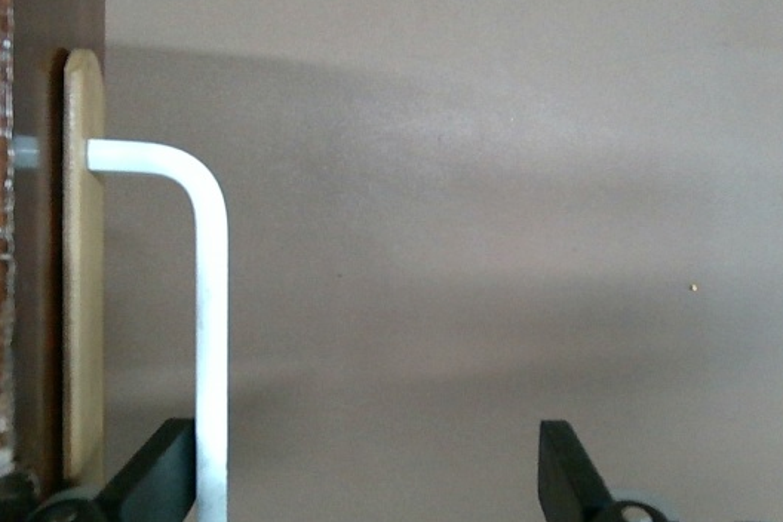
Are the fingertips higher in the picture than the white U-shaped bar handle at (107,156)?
No.
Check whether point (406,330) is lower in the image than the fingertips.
No.
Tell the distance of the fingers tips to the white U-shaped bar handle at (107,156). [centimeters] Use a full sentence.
The white U-shaped bar handle at (107,156) lies roughly 10.4 cm from the fingertips.
